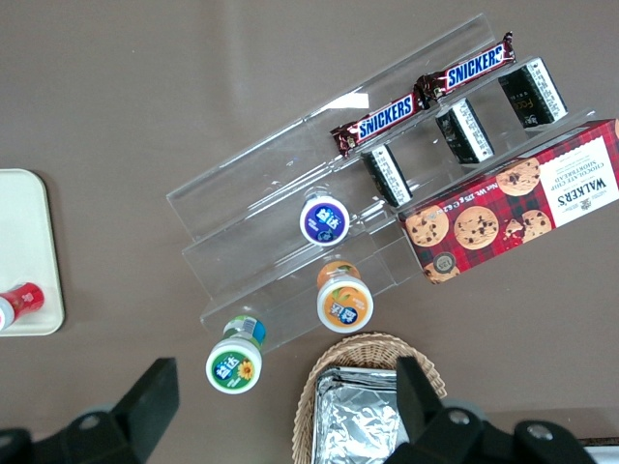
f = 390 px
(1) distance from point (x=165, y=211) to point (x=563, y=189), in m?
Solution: approximately 0.499 meters
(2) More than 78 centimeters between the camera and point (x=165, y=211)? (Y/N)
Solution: N
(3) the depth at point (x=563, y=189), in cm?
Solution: approximately 37.7 centimeters
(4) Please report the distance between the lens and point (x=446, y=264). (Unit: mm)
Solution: approximately 398 millimeters
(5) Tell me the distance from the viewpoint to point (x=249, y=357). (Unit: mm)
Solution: approximately 384 millimeters
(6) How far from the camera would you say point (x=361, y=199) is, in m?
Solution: approximately 0.567 meters
